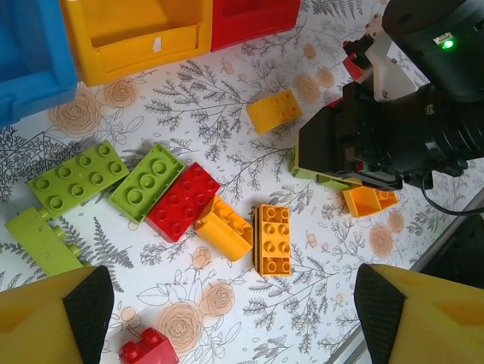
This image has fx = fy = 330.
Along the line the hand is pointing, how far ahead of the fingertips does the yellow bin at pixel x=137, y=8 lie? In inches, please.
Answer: roughly 11.0 in
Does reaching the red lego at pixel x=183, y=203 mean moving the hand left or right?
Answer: left
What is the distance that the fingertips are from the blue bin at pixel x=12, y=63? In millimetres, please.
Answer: roughly 256 mm
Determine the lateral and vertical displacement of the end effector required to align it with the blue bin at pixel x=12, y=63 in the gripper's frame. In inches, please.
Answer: 6.6 in to the left, 1.1 in up
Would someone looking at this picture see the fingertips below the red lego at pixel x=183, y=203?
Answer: yes
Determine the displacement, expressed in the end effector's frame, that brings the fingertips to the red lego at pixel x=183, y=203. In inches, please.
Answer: 1.5 in to the left, 3.2 in down, 6.3 in forward
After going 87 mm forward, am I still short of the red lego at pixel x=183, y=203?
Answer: yes
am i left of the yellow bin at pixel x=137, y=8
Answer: no
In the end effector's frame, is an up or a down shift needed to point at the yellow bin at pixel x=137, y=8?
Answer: up
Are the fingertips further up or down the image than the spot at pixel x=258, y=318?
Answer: up
